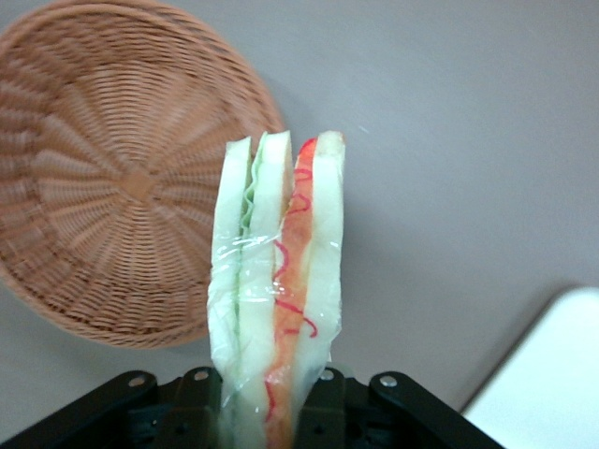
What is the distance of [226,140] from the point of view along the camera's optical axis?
1.073 ft

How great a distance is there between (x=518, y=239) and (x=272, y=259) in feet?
1.01

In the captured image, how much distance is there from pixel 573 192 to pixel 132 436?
0.38 m

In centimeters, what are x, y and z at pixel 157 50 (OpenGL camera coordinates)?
(-12.2, 15.1, -30.6)

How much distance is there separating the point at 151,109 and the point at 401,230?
25.7 cm

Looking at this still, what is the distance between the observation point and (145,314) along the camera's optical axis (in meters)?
0.35

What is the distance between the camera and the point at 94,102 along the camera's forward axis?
0.33 m

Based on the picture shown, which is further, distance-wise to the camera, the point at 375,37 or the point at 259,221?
the point at 375,37

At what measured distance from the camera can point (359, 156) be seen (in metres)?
0.34

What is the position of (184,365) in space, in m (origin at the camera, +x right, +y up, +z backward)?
(-0.128, -0.149, -0.395)

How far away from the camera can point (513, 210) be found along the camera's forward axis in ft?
1.10

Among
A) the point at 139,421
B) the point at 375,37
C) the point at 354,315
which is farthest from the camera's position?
the point at 354,315

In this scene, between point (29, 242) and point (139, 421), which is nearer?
point (139, 421)

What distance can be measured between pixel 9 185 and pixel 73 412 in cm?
33.2

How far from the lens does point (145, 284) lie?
36.5 cm

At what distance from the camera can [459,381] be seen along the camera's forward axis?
0.38 meters

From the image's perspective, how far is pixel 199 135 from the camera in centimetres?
32.8
